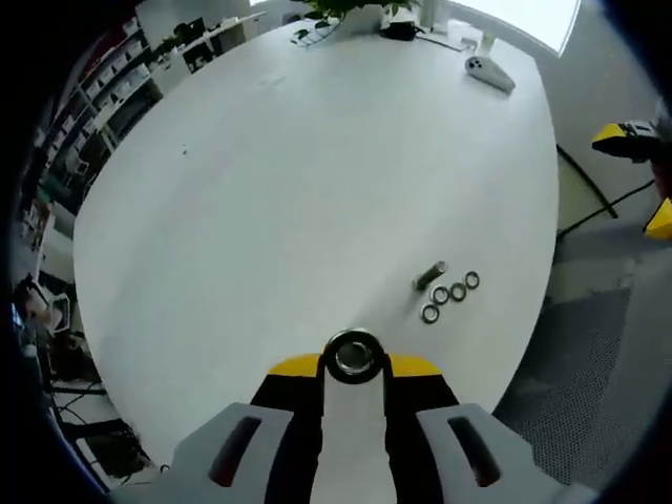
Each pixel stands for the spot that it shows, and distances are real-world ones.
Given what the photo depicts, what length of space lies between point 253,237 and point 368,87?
330 millimetres

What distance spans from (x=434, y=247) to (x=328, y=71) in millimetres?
423

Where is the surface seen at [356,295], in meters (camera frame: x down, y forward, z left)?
(0.036, 0.209, -0.007)

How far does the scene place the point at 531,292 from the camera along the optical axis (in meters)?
0.196

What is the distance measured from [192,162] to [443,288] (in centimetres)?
41.7

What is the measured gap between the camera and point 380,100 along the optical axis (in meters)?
0.302

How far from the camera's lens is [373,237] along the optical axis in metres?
0.226

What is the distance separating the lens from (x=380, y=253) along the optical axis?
22.0cm

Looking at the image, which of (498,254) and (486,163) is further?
(486,163)

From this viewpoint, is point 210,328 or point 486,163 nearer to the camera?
point 210,328

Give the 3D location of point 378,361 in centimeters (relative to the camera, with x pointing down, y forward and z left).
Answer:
(6.3, 12.4, -1.8)

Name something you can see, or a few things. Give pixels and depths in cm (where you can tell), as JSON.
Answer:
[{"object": "white controller", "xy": [489, 74]}, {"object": "upright threaded stud", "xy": [428, 276], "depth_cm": 17.1}]

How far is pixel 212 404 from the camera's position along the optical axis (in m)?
0.176

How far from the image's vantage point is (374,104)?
298 mm

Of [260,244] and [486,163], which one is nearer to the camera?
[260,244]

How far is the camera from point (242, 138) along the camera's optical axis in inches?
11.42

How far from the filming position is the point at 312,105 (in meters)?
0.304

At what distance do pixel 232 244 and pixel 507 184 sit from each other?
367 millimetres
